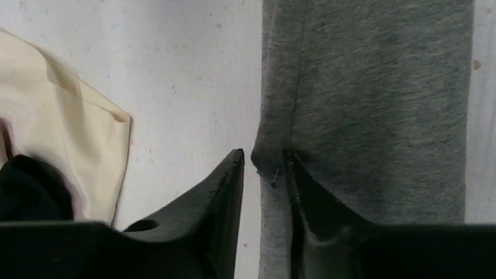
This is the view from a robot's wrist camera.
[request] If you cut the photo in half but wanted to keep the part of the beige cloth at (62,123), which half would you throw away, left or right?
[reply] right
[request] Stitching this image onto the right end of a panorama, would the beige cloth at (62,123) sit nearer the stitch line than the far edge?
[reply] yes
